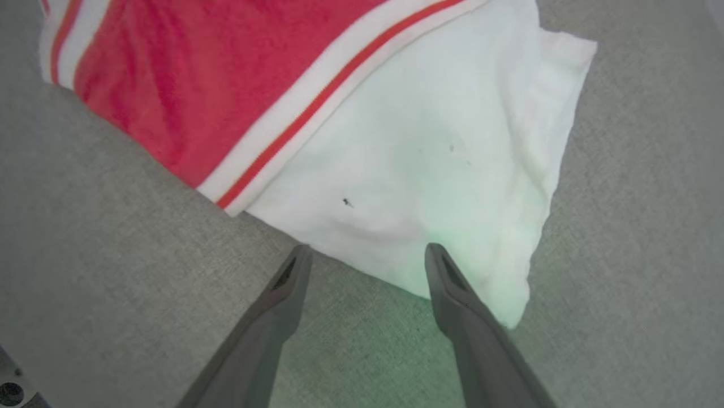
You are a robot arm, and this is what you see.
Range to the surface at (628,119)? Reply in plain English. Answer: I'd estimate 6.5 inches.
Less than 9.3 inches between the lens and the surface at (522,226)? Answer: yep
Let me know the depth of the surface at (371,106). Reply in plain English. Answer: 5.0 inches from the camera.
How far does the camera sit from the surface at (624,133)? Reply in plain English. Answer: About 6.4 inches.
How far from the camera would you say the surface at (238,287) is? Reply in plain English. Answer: 5.0 inches, roughly.
